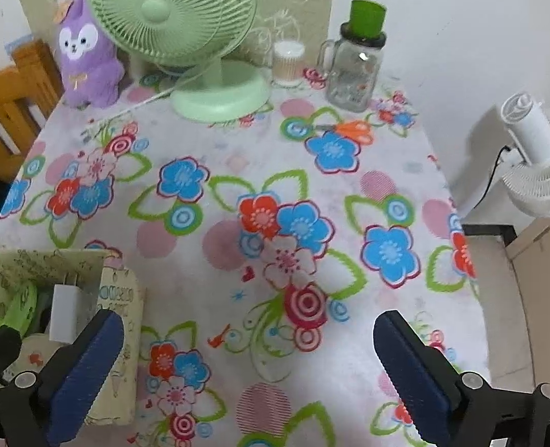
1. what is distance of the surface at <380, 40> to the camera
roughly 39.6cm
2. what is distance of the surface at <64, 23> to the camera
roughly 38.4cm
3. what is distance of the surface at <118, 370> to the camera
roughly 23.1cm
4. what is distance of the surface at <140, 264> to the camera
roughly 34.7cm
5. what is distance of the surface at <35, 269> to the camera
roughly 25.9cm
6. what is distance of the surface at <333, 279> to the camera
roughly 35.1cm
